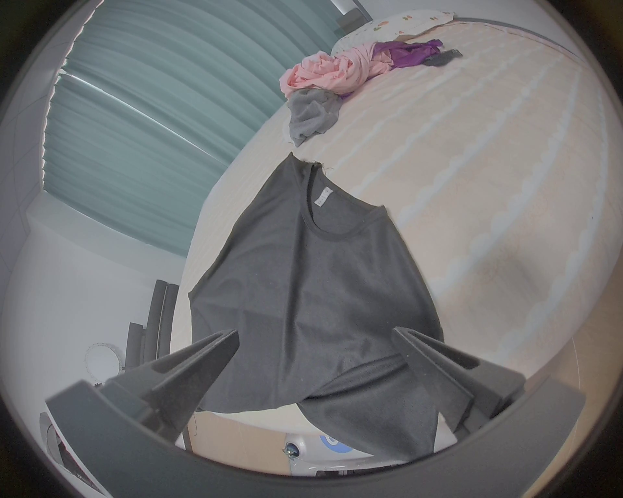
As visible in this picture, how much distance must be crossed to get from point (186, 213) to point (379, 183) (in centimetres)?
221.2

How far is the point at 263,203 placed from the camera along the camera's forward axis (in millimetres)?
349

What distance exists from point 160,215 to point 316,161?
88.35 inches

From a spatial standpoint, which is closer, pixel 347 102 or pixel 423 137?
pixel 423 137

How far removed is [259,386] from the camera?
0.628ft

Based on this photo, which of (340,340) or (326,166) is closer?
(340,340)

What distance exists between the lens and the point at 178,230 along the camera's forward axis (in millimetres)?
1826

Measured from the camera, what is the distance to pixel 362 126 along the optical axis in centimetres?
25.9

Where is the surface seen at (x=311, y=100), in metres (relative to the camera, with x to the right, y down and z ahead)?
(0.000, -0.359, 0.322)

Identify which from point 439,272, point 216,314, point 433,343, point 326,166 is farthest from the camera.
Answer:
point 216,314

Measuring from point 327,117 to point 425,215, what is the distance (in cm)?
32.2

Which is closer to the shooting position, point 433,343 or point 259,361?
point 433,343

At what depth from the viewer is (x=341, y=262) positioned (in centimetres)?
19.0

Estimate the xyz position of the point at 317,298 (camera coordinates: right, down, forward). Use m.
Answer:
(0.006, 0.059, 0.192)

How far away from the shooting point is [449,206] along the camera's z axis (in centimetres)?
13.2

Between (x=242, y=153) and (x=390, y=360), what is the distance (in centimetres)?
125.7

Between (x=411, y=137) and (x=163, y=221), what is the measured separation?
2.476m

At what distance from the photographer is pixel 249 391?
0.198 meters

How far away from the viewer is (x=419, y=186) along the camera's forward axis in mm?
160

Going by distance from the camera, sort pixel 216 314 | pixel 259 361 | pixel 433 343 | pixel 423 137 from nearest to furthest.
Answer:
1. pixel 433 343
2. pixel 423 137
3. pixel 259 361
4. pixel 216 314

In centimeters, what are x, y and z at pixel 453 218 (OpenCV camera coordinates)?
(13.2, -2.9, 12.7)

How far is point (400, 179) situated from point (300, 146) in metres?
0.306

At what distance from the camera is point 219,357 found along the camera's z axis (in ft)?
0.226
